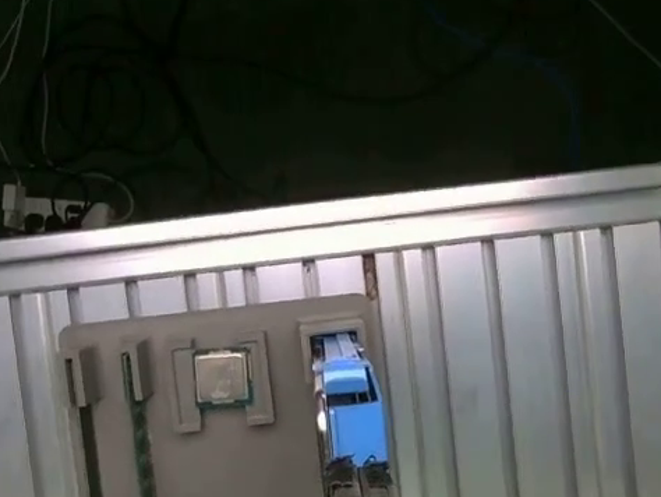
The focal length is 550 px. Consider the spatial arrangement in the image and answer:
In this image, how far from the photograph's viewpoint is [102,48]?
3.937 ft

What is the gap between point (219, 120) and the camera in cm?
119.9

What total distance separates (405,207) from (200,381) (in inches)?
6.88

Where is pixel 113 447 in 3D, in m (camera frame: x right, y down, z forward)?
(-0.143, 0.131, 0.351)

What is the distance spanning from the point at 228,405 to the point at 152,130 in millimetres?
973

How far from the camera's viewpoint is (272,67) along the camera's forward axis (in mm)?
1201

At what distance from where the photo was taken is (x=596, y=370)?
0.370 m

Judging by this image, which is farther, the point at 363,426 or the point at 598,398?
the point at 598,398

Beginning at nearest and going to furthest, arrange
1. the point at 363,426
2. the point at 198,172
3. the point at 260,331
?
the point at 363,426 < the point at 260,331 < the point at 198,172

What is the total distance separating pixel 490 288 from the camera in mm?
372

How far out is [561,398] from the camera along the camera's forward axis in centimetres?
36.9

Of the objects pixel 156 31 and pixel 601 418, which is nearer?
pixel 601 418

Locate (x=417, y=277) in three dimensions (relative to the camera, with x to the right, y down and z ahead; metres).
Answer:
(0.058, 0.019, 0.368)

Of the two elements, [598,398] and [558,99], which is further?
[558,99]

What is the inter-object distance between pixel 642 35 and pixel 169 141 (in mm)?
1049

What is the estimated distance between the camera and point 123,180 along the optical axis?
1.197 m

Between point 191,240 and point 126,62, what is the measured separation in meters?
0.988

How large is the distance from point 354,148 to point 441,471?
3.002 ft

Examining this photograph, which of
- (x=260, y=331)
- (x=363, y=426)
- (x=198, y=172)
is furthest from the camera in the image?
(x=198, y=172)

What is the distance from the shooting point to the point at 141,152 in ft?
3.931

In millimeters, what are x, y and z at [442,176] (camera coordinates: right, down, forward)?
(242, -155, 1213)

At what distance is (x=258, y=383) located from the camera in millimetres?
347

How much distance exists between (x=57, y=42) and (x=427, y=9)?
31.79 inches
